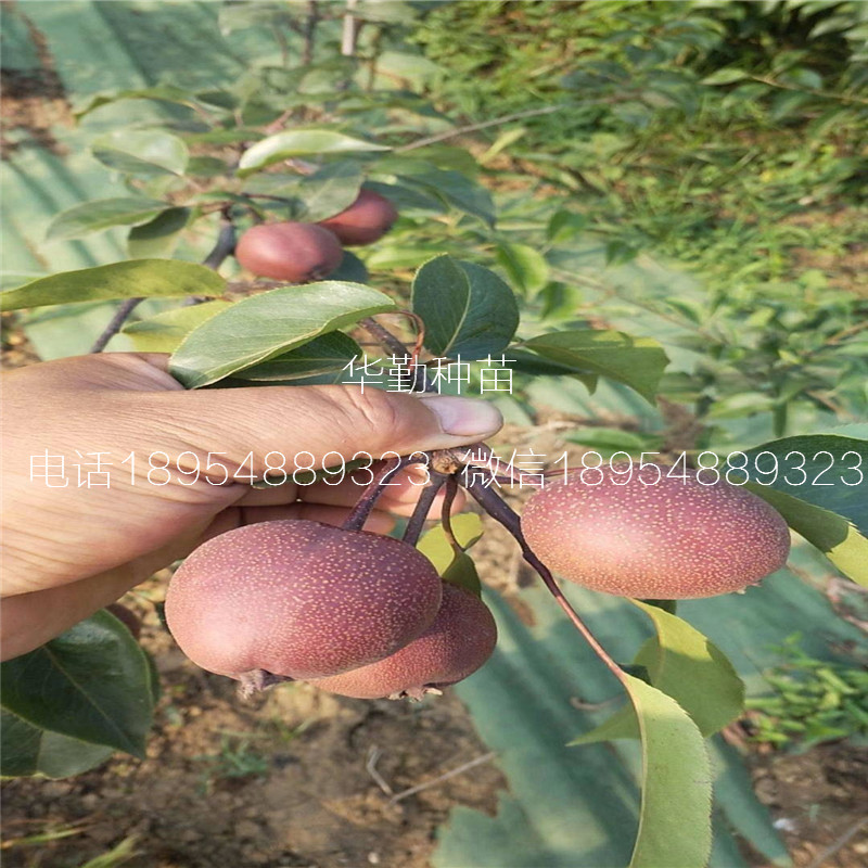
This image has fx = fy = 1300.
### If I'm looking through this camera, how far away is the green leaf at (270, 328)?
302 millimeters

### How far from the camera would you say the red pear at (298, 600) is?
281 millimeters

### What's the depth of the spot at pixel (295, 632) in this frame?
279 millimeters

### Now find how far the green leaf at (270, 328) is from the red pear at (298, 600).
65 millimeters

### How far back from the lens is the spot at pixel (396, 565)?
290 millimeters

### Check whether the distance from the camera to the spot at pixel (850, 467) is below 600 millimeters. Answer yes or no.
yes

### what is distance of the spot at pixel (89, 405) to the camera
324 millimeters

